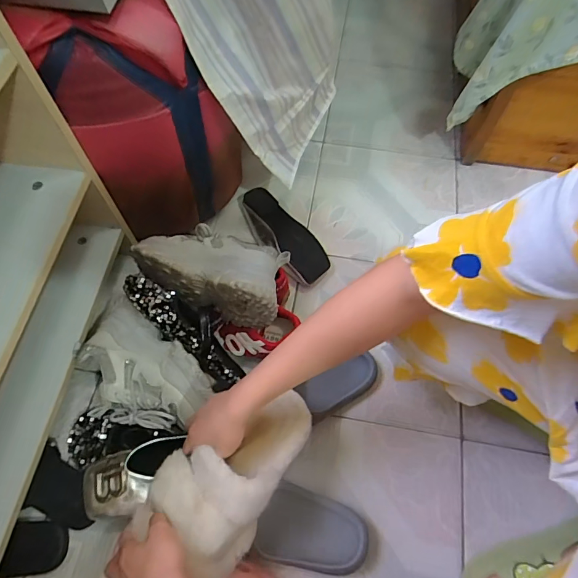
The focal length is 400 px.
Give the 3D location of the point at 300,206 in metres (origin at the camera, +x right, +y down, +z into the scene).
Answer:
(0.024, -0.171, 0.834)

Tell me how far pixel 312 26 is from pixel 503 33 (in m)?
0.303

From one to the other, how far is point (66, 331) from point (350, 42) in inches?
37.93

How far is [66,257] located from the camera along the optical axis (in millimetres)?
673

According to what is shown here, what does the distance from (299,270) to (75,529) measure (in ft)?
1.759

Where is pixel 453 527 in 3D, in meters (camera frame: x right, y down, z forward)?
(0.245, 0.356, 0.598)

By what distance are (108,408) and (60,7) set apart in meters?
0.519

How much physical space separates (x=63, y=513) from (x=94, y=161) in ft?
1.688

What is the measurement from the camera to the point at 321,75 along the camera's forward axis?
0.667 m

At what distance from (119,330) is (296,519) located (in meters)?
0.372

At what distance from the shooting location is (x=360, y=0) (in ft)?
3.685

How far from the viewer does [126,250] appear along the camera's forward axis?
795 mm

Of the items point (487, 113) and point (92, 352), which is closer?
point (92, 352)

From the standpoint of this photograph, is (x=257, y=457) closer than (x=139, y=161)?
Yes

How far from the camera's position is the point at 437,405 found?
67.0cm

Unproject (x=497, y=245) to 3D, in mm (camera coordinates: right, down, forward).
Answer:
(138, -29, 265)

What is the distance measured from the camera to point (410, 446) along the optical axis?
63.9cm

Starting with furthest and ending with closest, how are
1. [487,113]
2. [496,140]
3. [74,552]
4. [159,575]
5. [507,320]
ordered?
[496,140]
[487,113]
[74,552]
[159,575]
[507,320]

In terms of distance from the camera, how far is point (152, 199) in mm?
696

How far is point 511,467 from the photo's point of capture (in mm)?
633

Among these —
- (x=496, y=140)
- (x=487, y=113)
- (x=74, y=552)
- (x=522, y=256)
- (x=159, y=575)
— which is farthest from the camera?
(x=496, y=140)

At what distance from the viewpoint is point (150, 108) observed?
534mm

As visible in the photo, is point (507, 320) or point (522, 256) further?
point (507, 320)
